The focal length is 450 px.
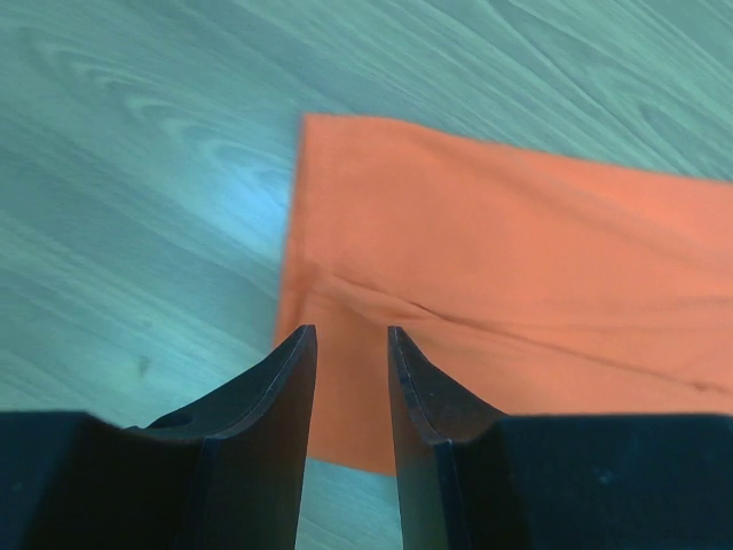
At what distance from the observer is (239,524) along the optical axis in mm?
68

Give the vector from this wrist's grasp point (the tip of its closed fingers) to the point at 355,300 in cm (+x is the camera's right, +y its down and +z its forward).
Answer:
(-0.2, -0.6, 12.3)

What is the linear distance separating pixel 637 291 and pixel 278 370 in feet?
0.929

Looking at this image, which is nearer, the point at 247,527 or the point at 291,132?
the point at 247,527

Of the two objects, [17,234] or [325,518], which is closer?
[17,234]

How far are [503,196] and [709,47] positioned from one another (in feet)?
0.581

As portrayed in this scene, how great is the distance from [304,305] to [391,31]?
171 mm

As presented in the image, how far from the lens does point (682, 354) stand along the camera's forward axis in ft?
1.013

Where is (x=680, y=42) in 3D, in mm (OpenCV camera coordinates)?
(207, -157, 294)

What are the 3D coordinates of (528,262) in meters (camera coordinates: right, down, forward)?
(0.102, -0.011, 0.287)

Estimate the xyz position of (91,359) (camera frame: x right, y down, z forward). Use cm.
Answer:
(-15.8, 4.5, 25.2)

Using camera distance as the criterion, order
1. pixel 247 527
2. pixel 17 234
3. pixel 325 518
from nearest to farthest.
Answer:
1. pixel 247 527
2. pixel 17 234
3. pixel 325 518

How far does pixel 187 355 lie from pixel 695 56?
379 millimetres

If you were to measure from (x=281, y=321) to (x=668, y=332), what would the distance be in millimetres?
262

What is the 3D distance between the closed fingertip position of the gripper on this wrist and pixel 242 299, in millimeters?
133

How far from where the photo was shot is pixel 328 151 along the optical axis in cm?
26.4

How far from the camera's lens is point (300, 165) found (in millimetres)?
263

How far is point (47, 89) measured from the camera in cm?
24.1

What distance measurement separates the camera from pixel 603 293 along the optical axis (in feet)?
0.974

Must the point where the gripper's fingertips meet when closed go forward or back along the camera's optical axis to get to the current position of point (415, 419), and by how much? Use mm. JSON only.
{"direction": "back", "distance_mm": 75}

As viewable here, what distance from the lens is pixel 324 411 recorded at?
272 millimetres

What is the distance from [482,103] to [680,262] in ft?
0.576

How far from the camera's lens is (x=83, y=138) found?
0.245 m

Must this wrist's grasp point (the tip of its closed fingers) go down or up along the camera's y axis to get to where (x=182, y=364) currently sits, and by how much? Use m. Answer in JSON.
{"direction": "down", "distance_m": 0.030}

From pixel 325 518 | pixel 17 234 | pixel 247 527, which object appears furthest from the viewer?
pixel 325 518

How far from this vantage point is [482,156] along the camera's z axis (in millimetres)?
278

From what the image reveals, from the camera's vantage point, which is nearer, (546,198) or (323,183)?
(323,183)
